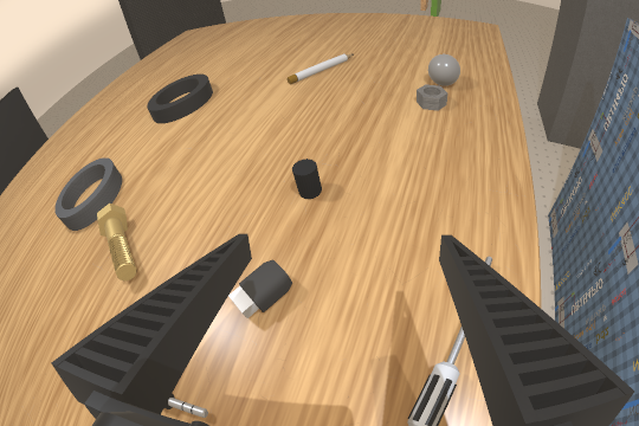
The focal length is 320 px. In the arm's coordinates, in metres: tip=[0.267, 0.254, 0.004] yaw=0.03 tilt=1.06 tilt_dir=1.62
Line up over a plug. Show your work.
Plug: pixel (262, 289)
Where the gripper would land, going straight down: (357, 314)
Gap right in the image ≈ -0.061 m
Gap up in the image ≈ 0.008 m
Image right, in the arm's axes = (cos(yaw), sin(yaw)) = (cos(0.03), sin(0.03)) = (1.000, 0.030)
Image up, in the arm's axes = (-sin(yaw), cos(yaw)) = (-0.030, 1.000)
Move = gap right × image right + gap up × image up = -0.061 × (1.000, 0.030) + 0.008 × (-0.030, 1.000) = (-0.061, 0.006) m
Goal = tip + move = (0.267, 0.254) + (-0.061, 0.006) = (0.206, 0.260) m
Length of the move = √((-0.061)² + 0.006²) = 0.061 m
Lined up before moving (within 0.02 m)? 0.061 ≥ 0.02, so no
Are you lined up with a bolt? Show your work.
Bolt: pixel (117, 239)
Where the gripper would land, going straight down: (357, 314)
Gap right in the image ≈ -0.216 m
Gap up in the image ≈ 0.045 m
Image right, in the arm's axes = (cos(yaw), sin(yaw)) = (cos(0.03), sin(0.03)) = (1.000, 0.030)
Image up, in the arm's axes = (-sin(yaw), cos(yaw)) = (-0.030, 1.000)
Move = gap right × image right + gap up × image up = -0.216 × (1.000, 0.030) + 0.045 × (-0.030, 1.000) = (-0.217, 0.039) m
Goal = tip + move = (0.267, 0.254) + (-0.217, 0.039) = (0.050, 0.293) m
Length of the move = √((-0.217)² + 0.039²) = 0.220 m
Lined up (within 0.02 m)? 0.220 ≥ 0.02, so no
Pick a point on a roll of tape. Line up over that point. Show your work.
Roll of tape: pixel (96, 201)
Where the gripper would land, going straight down: (357, 314)
Gap right in the image ≈ -0.296 m
Gap up in the image ≈ 0.100 m
Image right, in the arm's axes = (cos(yaw), sin(yaw)) = (cos(0.03), sin(0.03)) = (1.000, 0.030)
Image up, in the arm's axes = (-sin(yaw), cos(yaw)) = (-0.030, 1.000)
Move = gap right × image right + gap up × image up = -0.296 × (1.000, 0.030) + 0.100 × (-0.030, 1.000) = (-0.299, 0.091) m
Goal = tip + move = (0.267, 0.254) + (-0.299, 0.091) = (-0.032, 0.345) m
Length of the move = √((-0.299)² + 0.091²) = 0.313 m
Lined up before moving (within 0.02 m)? 0.313 ≥ 0.02, so no
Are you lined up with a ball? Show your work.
Ball: pixel (444, 70)
Where the gripper would land, going straight down: (357, 314)
Gap right in the image ≈ 0.103 m
Gap up in the image ≈ 0.289 m
Image right, in the arm's axes = (cos(yaw), sin(yaw)) = (cos(0.03), sin(0.03)) = (1.000, 0.030)
Image up, in the arm's axes = (-sin(yaw), cos(yaw)) = (-0.030, 1.000)
Move = gap right × image right + gap up × image up = 0.103 × (1.000, 0.030) + 0.289 × (-0.030, 1.000) = (0.094, 0.292) m
Goal = tip + move = (0.267, 0.254) + (0.094, 0.292) = (0.361, 0.546) m
Length of the move = √(0.094² + 0.292²) = 0.307 m
Lined up (within 0.02 m)? 0.307 ≥ 0.02, so no
